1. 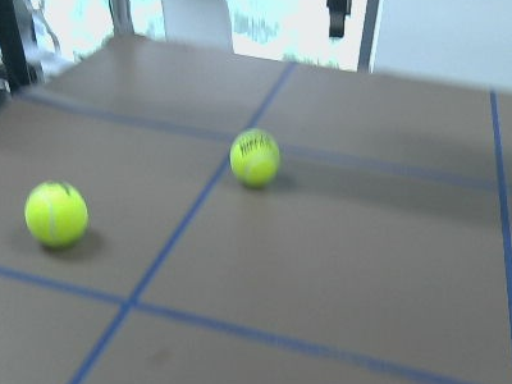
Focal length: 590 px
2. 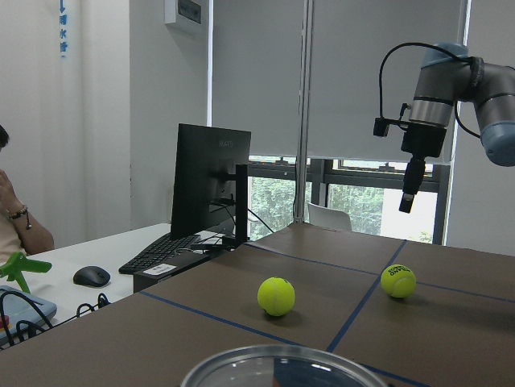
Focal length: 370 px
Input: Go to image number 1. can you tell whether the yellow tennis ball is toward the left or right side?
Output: left
